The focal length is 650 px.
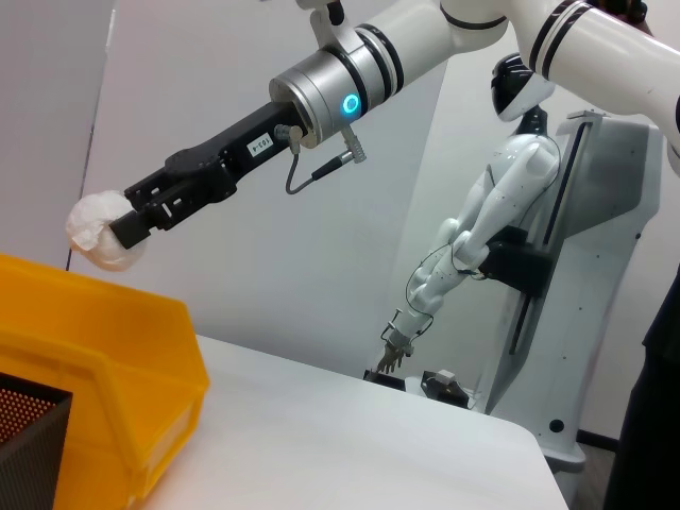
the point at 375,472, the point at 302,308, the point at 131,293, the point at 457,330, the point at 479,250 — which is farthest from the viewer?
the point at 457,330

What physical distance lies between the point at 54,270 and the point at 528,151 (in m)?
1.61

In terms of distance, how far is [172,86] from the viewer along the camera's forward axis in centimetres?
79.0

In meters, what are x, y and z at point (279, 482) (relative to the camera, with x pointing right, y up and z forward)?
(-0.042, -0.181, 0.522)

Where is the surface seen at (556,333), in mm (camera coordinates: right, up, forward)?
(691, -233, 2015)

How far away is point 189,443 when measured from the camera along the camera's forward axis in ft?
1.80

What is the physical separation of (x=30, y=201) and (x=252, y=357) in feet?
1.04

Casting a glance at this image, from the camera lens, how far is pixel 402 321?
82.42 inches

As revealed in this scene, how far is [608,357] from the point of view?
2.91m

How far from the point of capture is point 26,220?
76.3 centimetres

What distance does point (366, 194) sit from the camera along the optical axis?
81.6 centimetres

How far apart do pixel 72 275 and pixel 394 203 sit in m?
0.42

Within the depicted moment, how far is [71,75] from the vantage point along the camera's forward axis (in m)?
0.73

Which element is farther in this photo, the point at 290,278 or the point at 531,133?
the point at 531,133

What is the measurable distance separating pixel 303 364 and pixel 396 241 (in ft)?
0.64

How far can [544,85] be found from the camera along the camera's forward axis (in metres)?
1.99

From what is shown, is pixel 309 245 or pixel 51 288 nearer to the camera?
pixel 51 288

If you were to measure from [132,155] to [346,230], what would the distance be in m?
0.28

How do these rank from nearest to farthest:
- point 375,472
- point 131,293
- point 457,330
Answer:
point 131,293, point 375,472, point 457,330

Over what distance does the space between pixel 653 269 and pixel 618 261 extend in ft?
3.34

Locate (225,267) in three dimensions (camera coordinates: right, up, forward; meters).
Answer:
(-0.138, -0.012, 0.832)

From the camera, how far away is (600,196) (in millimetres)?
1931
